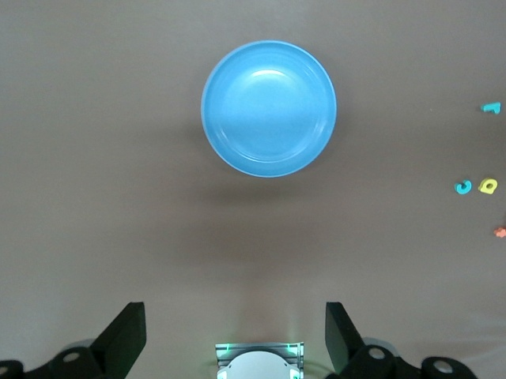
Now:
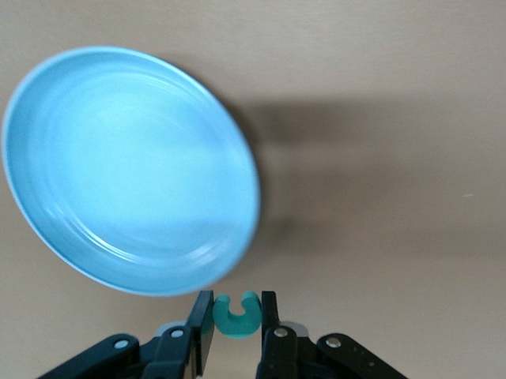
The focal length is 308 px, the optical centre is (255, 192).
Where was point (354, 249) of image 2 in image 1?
[377, 143]
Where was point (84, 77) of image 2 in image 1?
[249, 55]
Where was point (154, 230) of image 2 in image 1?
[272, 140]
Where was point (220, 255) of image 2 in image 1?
[311, 149]
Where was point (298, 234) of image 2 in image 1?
[349, 137]
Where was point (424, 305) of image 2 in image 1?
[412, 174]
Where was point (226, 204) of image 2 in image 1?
[315, 120]
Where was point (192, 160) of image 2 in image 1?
[298, 98]
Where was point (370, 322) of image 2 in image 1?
[385, 187]
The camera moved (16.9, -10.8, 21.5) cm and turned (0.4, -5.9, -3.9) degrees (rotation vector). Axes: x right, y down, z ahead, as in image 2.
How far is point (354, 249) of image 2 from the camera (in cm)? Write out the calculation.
In image 1: (377, 143)
Lens distortion: small
Without the rotation = (377, 143) rotated by (-0.4, 5.9, 3.9) degrees = (418, 153)
Parallax in y = 153 - 249 = -96 px
Pixels from centre = 153 - 192 = -39 px
Depth = (focal length · move down - pixels from centre · move ahead) / parallax = (308 · (-10.8) - (-39) · 21.5) / (-96) = (-3326.4 - (-838.5)) / (-96) = -2487.9 / (-96) = 25.9 cm
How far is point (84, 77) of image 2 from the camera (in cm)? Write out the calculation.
In image 1: (249, 55)
Lens distortion: small
Without the rotation = (249, 55) rotated by (-0.4, 5.9, 3.9) degrees = (290, 58)
Parallax in x = 290 - 84 = 206 px
Pixels from centre = 290 - 255 = 35 px
Depth = (focal length · move right - pixels from centre · move ahead) / parallax = (308 · 16.9 - 35 · 21.5) / 206 = (5205.2 - 752.5) / 206 = 4452.7 / 206 = 21.6 cm
